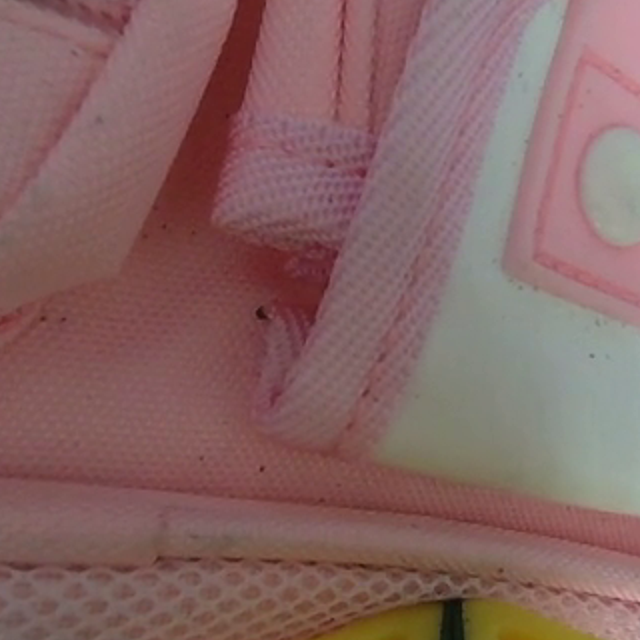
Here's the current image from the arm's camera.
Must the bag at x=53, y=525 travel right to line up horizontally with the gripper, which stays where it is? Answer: Yep.
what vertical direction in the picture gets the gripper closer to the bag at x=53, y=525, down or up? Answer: Up.
